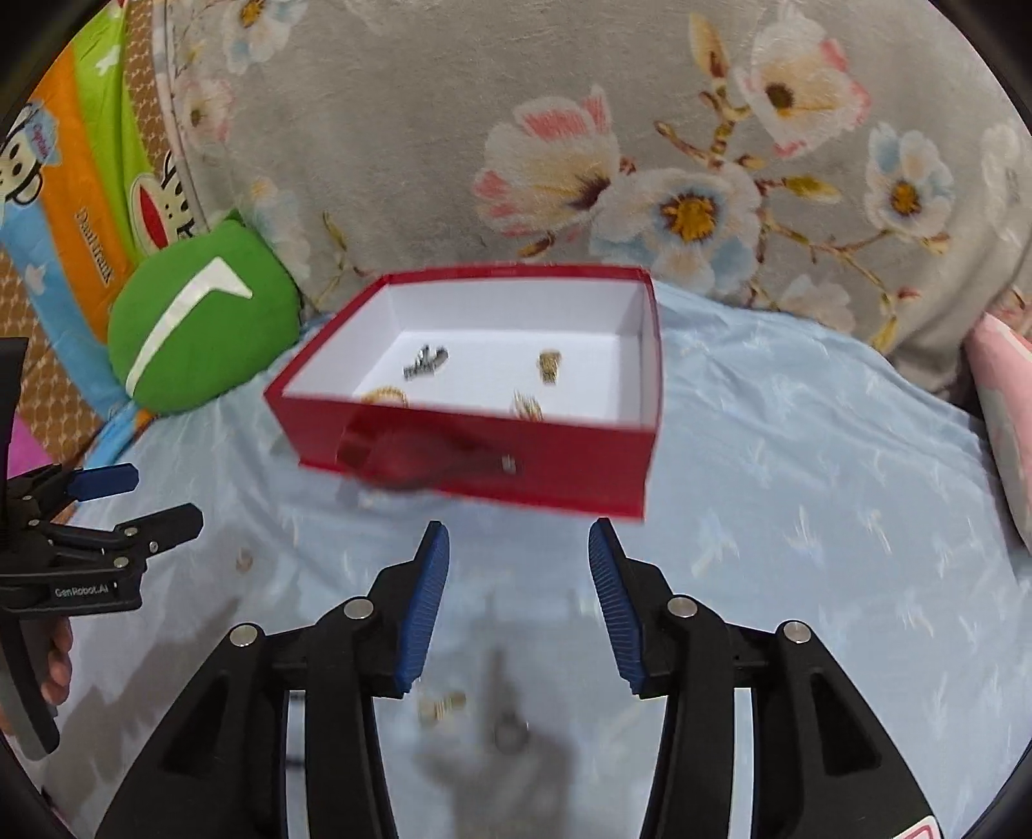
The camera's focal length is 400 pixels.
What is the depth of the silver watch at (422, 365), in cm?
47.8
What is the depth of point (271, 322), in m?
0.517
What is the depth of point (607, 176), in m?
0.376
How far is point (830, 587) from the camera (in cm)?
21.4
